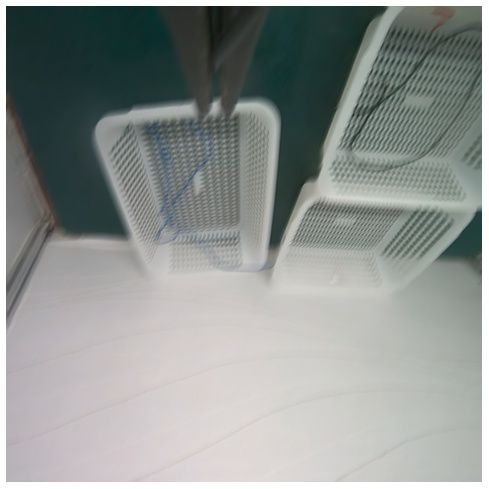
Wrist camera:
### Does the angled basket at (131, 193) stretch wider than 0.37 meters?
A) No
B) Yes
A

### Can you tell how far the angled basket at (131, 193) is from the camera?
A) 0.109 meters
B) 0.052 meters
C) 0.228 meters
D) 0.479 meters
D

